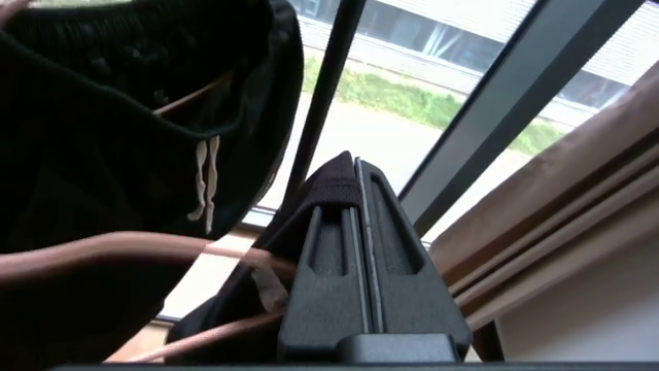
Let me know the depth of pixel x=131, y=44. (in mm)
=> 260 millimetres.
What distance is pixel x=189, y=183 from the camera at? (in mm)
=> 340 millimetres.
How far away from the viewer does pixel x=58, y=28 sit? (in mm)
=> 223 millimetres.
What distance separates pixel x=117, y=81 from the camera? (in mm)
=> 263 millimetres.
